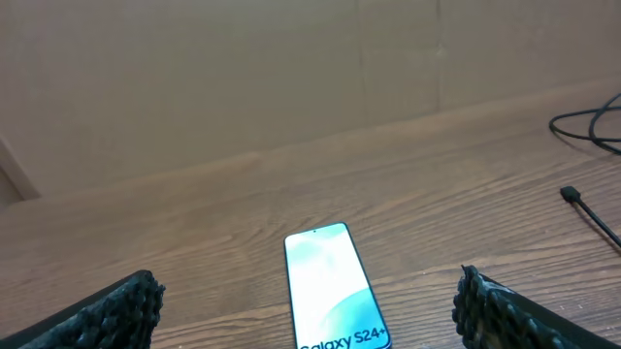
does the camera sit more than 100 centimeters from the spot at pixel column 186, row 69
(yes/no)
no
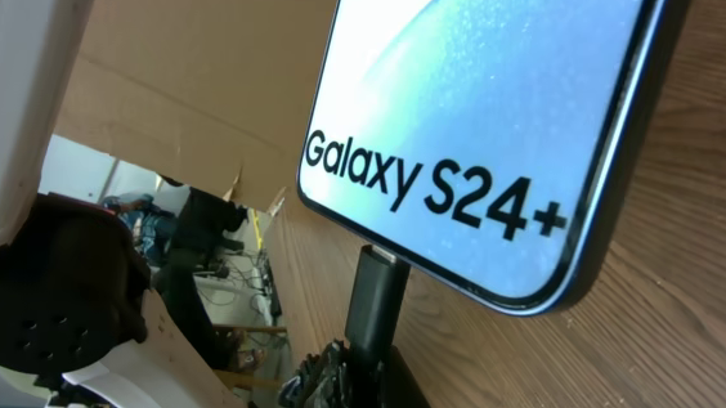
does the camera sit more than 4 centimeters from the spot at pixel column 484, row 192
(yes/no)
yes
